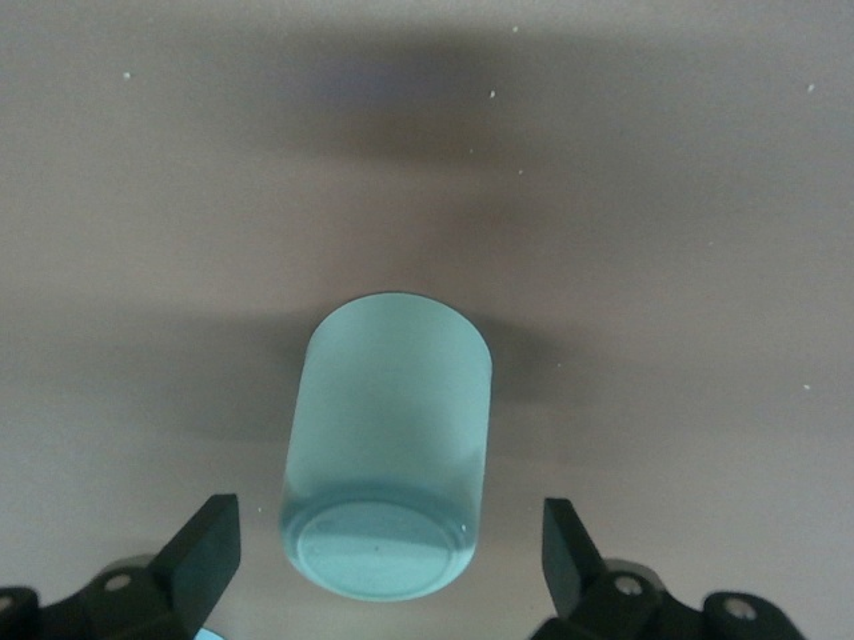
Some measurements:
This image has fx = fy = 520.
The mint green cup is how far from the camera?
Around 137mm.
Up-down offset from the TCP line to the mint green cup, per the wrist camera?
Jog 29mm up.
